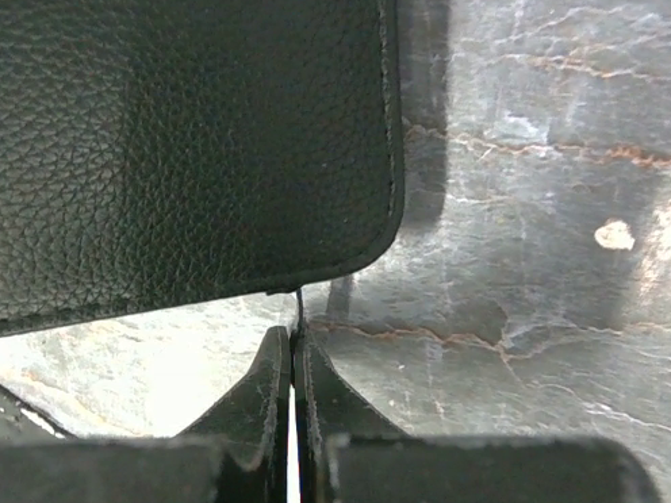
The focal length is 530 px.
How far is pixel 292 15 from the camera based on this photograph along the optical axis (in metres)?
0.107

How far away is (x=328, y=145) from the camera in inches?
4.43

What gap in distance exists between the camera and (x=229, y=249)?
4.42 inches

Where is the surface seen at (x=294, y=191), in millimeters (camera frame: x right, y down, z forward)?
(-9, -13, 113)

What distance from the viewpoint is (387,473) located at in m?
0.033

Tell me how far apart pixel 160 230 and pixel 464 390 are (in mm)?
85

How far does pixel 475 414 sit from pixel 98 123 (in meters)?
0.112

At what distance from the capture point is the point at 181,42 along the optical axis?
103mm

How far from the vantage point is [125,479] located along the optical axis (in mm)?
32

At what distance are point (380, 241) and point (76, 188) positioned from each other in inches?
2.56

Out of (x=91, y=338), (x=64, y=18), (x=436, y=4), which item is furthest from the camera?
(x=91, y=338)

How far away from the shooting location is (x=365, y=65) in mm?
111

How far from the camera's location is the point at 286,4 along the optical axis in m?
0.106

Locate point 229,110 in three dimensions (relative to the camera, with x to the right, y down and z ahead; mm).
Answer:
(-22, -29, 107)

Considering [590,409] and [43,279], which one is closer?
[43,279]

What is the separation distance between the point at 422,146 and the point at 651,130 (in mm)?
45

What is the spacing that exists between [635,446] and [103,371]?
0.568 feet

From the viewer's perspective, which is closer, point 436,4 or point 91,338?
point 436,4

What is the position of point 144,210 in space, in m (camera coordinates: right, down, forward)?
(-0.040, -0.009, 0.107)

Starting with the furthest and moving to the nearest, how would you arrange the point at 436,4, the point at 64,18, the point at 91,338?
the point at 91,338, the point at 436,4, the point at 64,18

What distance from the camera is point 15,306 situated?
4.06 inches

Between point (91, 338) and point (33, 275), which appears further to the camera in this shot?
point (91, 338)

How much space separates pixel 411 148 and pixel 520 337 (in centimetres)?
5.1
